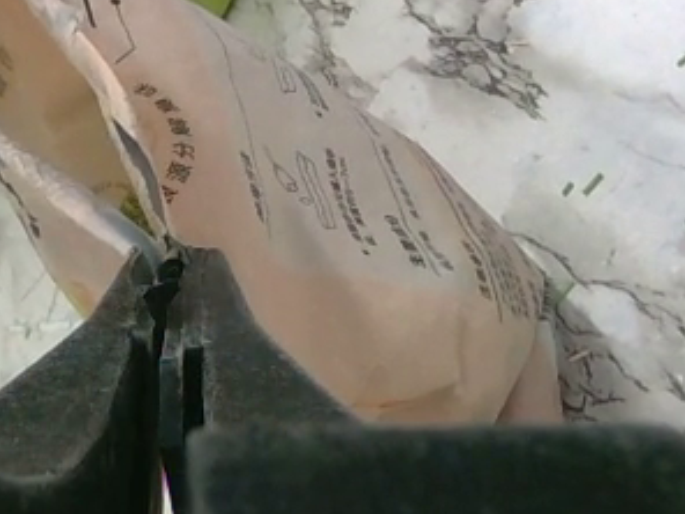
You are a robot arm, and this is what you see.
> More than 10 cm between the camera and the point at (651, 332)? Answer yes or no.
Yes.
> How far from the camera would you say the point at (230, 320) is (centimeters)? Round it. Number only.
11
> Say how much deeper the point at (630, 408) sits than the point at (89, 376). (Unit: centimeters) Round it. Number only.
20
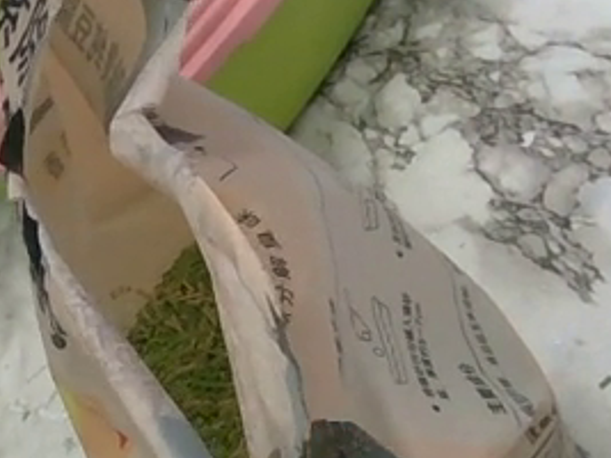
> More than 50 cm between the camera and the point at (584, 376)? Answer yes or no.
No.
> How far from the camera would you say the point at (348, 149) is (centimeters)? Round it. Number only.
45
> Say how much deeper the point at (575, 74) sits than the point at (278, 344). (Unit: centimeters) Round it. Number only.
25
